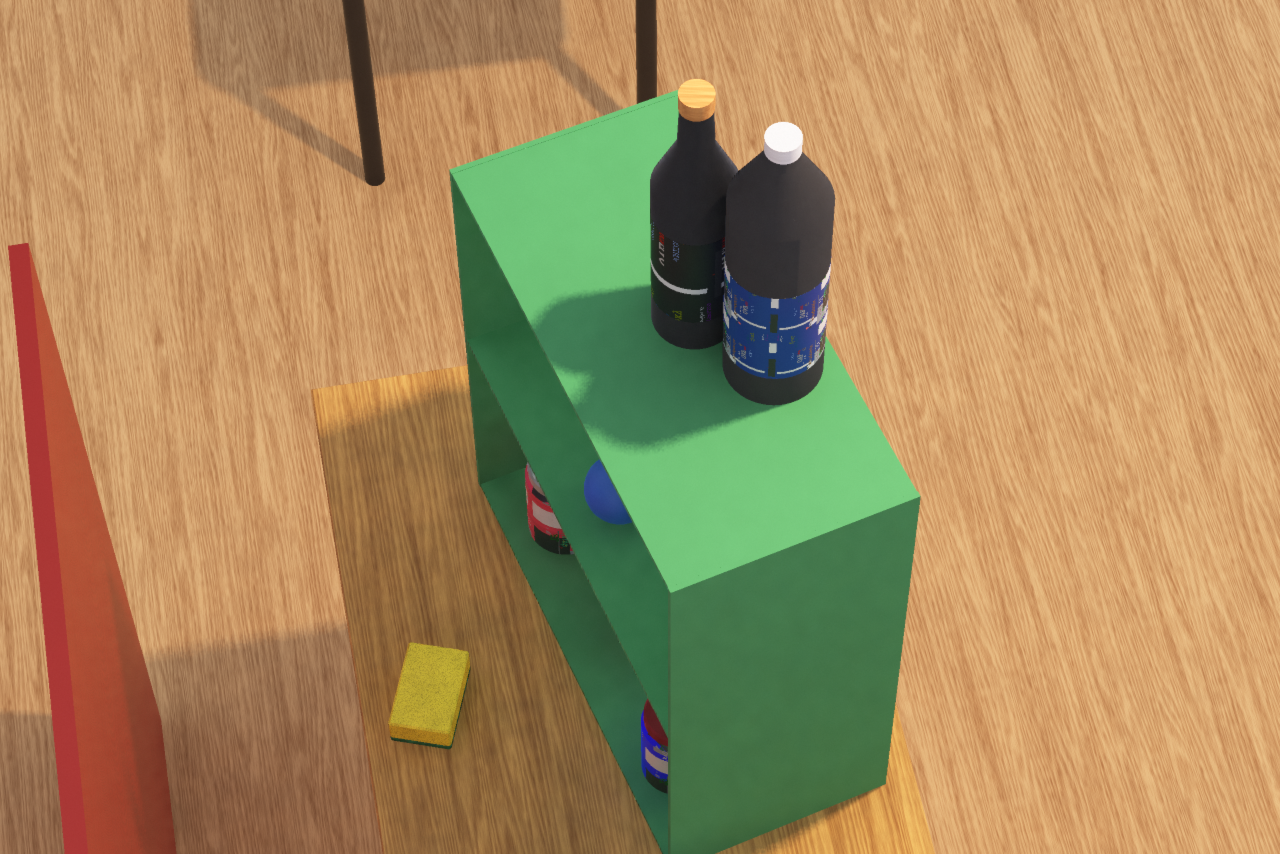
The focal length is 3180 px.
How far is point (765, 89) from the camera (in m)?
4.47
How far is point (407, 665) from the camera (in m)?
3.15
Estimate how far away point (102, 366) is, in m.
4.22
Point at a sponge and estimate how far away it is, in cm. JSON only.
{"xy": [429, 695], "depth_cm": 313.4}
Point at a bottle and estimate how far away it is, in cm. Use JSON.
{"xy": [777, 271], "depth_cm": 257.1}
